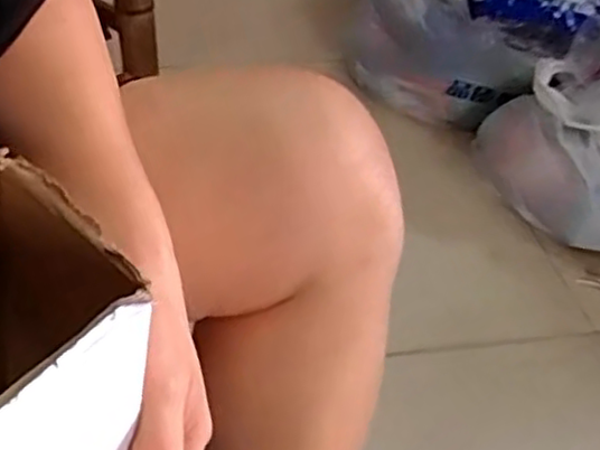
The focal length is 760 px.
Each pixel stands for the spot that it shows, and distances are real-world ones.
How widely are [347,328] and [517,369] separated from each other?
0.538 metres

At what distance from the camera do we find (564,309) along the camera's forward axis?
0.965 metres

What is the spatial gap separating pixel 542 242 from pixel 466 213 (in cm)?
11.2

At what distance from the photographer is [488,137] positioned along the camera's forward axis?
111.5 centimetres

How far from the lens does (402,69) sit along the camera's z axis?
1.126 m

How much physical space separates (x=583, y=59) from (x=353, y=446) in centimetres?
71.6

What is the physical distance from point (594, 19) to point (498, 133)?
203mm

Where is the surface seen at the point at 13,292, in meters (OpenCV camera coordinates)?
(-0.135, 0.032, 0.355)

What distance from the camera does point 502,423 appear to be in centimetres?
85.4

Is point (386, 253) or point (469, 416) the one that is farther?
point (469, 416)

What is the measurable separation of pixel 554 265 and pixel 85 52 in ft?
2.570

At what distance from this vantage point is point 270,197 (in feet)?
1.275

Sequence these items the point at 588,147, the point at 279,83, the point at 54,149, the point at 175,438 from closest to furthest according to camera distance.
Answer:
the point at 175,438, the point at 54,149, the point at 279,83, the point at 588,147

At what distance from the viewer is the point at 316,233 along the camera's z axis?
40.0 cm

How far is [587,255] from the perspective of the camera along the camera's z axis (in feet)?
3.232

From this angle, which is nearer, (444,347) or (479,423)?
(479,423)

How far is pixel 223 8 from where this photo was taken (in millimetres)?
1825

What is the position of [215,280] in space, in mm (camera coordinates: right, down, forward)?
(-45, 30, 406)

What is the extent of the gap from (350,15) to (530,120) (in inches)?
26.97

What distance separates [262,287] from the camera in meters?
0.413

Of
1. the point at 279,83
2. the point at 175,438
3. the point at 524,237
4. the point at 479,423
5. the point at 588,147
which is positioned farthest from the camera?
the point at 524,237

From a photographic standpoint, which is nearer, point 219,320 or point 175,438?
point 175,438

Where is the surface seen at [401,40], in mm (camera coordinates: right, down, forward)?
(145, -264, 1104)
